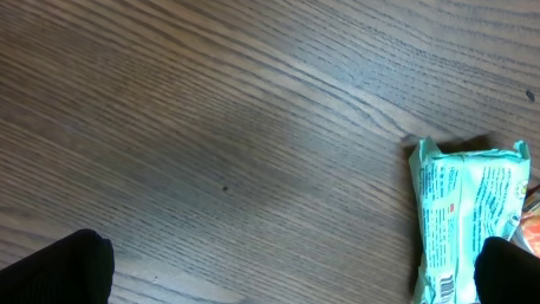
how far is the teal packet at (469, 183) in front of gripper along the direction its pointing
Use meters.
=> roughly 0.126 m
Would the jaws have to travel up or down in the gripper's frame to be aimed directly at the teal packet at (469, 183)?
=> down
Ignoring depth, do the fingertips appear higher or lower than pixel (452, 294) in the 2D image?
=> higher
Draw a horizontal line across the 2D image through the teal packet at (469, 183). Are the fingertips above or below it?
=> below
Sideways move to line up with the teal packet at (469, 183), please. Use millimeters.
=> right 112 mm
